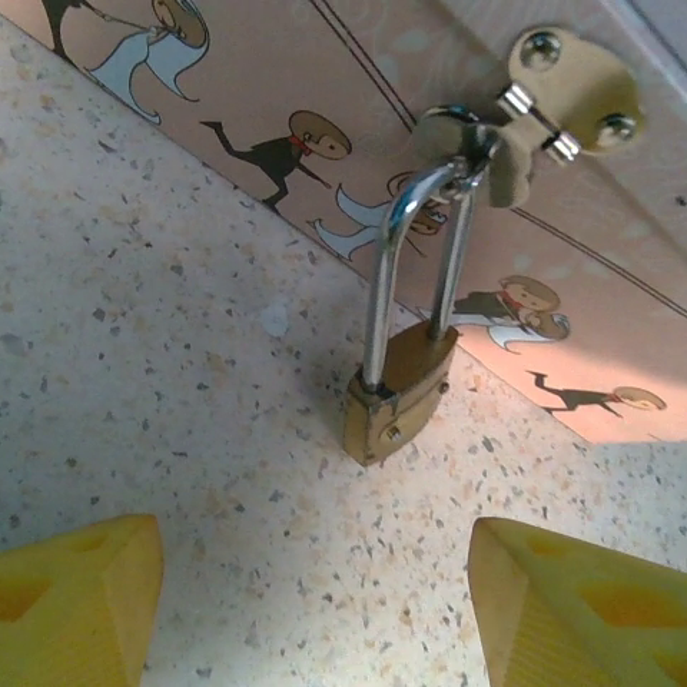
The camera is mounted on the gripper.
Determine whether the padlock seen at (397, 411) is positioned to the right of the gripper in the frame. yep
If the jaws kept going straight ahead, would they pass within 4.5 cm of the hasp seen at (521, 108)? nope
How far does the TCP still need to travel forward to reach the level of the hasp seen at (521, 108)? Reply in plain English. 1.8 cm more.
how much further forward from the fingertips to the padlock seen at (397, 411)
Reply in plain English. I'd say 3.2 cm.
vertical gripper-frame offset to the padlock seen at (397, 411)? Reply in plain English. Move 0.6 cm up.
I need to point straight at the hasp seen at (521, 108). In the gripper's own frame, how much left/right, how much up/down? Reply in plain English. The gripper should go 2.9 cm right and 6.7 cm up.
